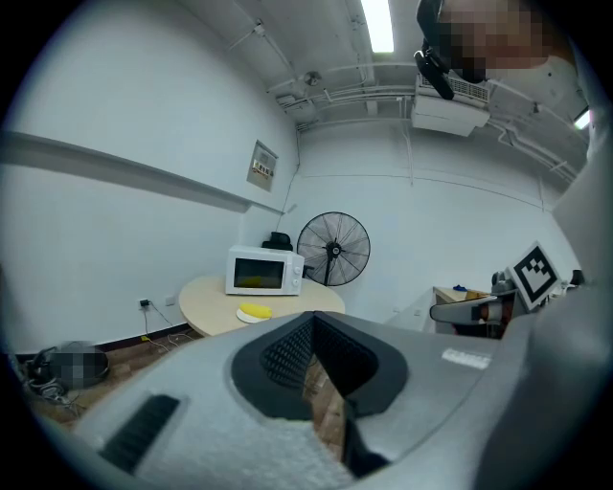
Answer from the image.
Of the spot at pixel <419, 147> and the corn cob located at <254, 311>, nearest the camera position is the corn cob located at <254, 311>.
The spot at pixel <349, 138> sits 1.92 meters from the camera.
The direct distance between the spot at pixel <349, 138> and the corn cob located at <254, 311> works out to 2.51 meters.
